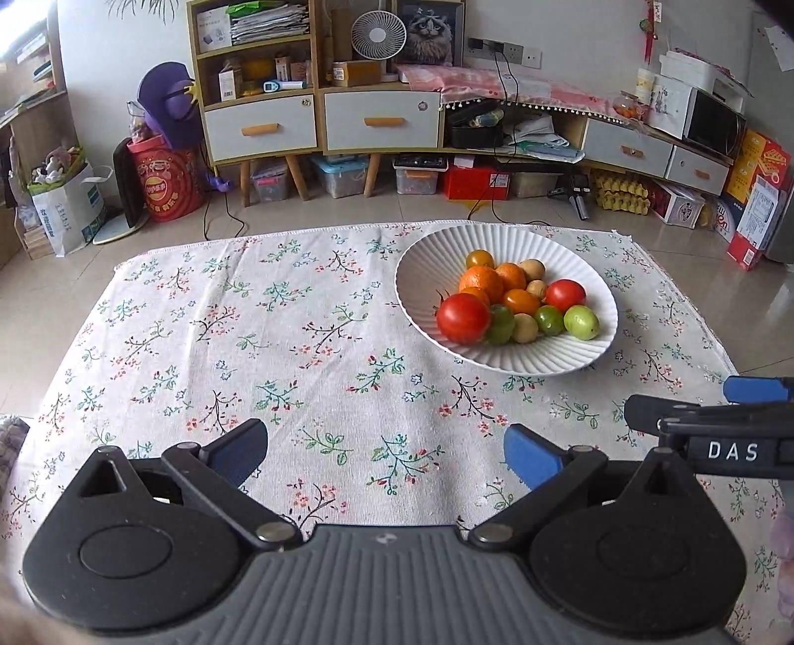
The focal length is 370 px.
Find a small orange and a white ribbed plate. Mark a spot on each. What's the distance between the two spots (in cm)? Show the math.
Small orange: pixel (484, 278), depth ≈ 31.9 cm
White ribbed plate: pixel (431, 267), depth ≈ 35.9 cm
Difference across the image ≈ 4.6 cm
Depth difference = 35.9 - 31.9 = 4.0 cm
Distance = sqrt(difference across the image^2 + depth difference^2) = sqrt(4.6^2 + 4.0^2) = 6.1 cm
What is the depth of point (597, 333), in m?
0.273
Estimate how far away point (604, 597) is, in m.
0.038
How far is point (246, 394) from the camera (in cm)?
28.5
